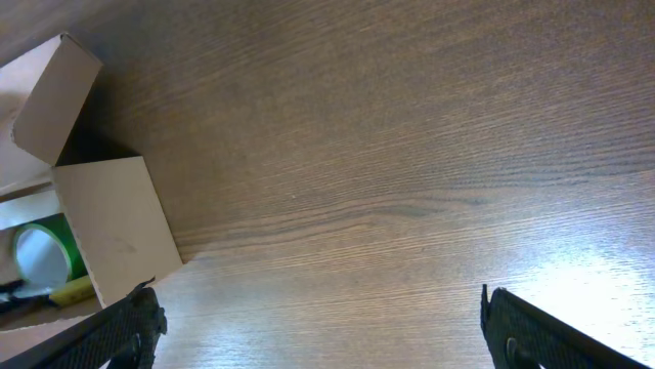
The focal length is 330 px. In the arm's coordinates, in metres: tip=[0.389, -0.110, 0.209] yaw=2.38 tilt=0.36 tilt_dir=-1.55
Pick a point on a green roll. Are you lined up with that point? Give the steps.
Green roll: pixel (42, 255)
Where the gripper would land: (387, 181)
Error right in the image: about -0.374 m
Error up in the image: about -0.096 m
Image right, in the arm's axes = (cos(yaw), sin(yaw)) = (cos(2.38), sin(2.38)) = (-0.724, 0.690)
Image up, in the arm's axes = (-sin(yaw), cos(yaw)) = (-0.690, -0.724)
Move = error right * image right + error up * image up = -0.374 * (-0.724, 0.690) + (-0.096) * (-0.690, -0.724) = (0.337, -0.189) m
New position = tip + move = (0.389, -0.110) + (0.337, -0.189) = (0.726, -0.299) m
Distance to move = sqrt(0.337^2 + (-0.189)^2) = 0.386 m
Lined up (within 0.02 m)? 0.386 >= 0.02, so no
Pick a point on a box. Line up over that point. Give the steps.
Box: pixel (113, 231)
Where the gripper would land: (387, 181)
Error right in the image: about -0.247 m
Error up in the image: about -0.049 m
Image right, in the arm's axes = (cos(yaw), sin(yaw)) = (cos(2.38), sin(2.38)) = (-0.724, 0.690)
Image up, in the arm's axes = (-sin(yaw), cos(yaw)) = (-0.690, -0.724)
Move = error right * image right + error up * image up = -0.247 * (-0.724, 0.690) + (-0.049) * (-0.690, -0.724) = (0.213, -0.135) m
New position = tip + move = (0.389, -0.110) + (0.213, -0.135) = (0.602, -0.245) m
Distance to move = sqrt(0.213^2 + (-0.135)^2) = 0.252 m
Lined up before the move (within 0.02 m)? 0.252 >= 0.02, so no
